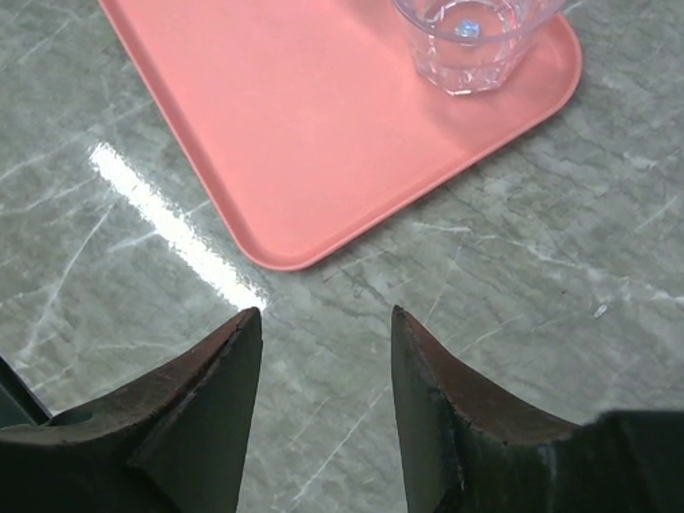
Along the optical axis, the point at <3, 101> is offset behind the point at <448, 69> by 7 cm.
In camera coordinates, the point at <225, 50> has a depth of 33 cm.
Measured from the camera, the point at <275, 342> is 32 cm away.
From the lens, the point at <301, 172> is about 32 cm away.
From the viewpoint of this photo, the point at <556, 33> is 29 cm away.
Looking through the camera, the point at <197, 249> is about 33 cm away.
